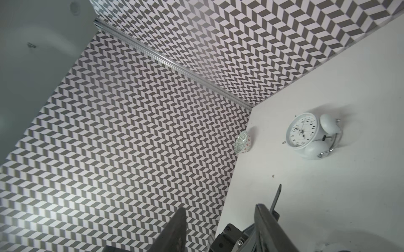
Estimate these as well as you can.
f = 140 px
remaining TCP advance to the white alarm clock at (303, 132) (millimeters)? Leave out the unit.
262
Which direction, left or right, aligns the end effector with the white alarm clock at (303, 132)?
right
